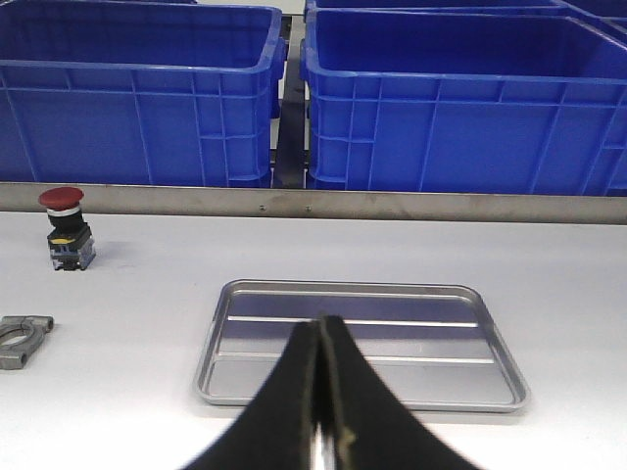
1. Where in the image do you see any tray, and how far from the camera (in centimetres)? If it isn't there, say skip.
(x=431, y=380), 35.8 cm
